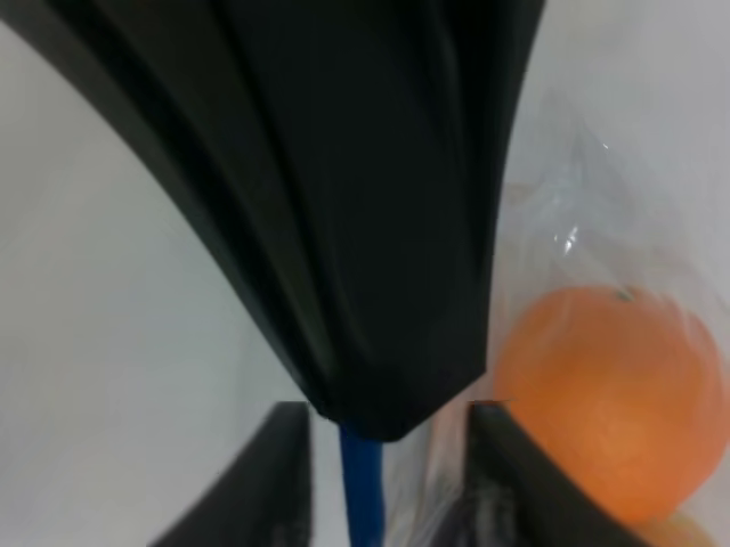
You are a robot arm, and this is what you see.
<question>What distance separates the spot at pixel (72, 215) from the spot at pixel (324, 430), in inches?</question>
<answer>~4.5 in</answer>
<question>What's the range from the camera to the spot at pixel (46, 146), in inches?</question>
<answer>~8.8 in</answer>
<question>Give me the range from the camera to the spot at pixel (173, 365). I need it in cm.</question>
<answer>~23.6 cm</answer>
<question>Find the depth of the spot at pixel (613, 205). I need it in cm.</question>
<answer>~29.1 cm</answer>
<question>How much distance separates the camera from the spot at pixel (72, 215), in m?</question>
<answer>~0.227 m</answer>
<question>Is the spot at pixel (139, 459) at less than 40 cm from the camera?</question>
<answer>yes</answer>
